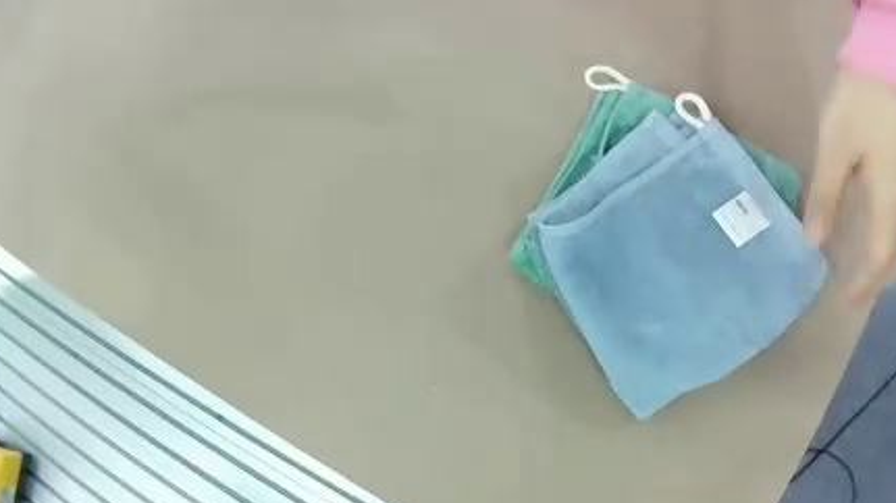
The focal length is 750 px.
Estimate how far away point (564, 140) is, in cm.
57.8
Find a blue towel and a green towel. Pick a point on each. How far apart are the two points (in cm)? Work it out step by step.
Blue towel: at (680, 262), depth ≈ 52.1 cm
Green towel: at (620, 109), depth ≈ 54.9 cm
Difference across the image ≈ 12.6 cm
Depth difference = 54.9 - 52.1 = 2.8 cm
Straight-line distance = sqrt(difference across the image^2 + depth difference^2) = sqrt(12.6^2 + 2.8^2) = 12.9 cm
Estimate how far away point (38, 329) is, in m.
0.79
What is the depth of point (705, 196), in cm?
52.7
